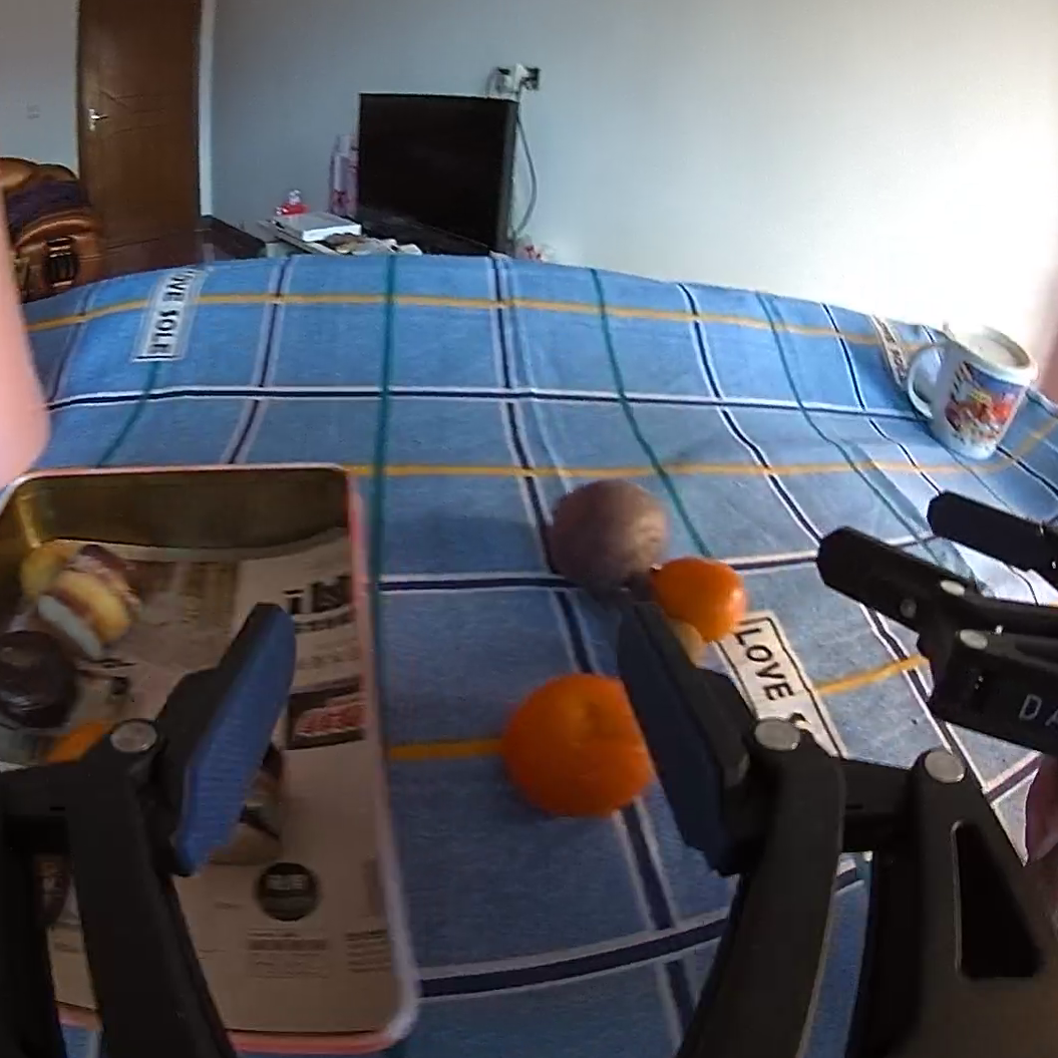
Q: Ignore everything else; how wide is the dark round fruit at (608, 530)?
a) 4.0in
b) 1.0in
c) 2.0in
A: c) 2.0in
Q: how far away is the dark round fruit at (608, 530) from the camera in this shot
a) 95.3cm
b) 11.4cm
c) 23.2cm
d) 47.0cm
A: c) 23.2cm
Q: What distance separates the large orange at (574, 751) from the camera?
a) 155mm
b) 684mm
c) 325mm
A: a) 155mm
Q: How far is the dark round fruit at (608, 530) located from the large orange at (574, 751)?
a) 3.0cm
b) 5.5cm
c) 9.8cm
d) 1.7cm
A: c) 9.8cm
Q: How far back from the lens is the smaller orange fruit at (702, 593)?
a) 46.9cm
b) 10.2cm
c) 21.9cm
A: c) 21.9cm
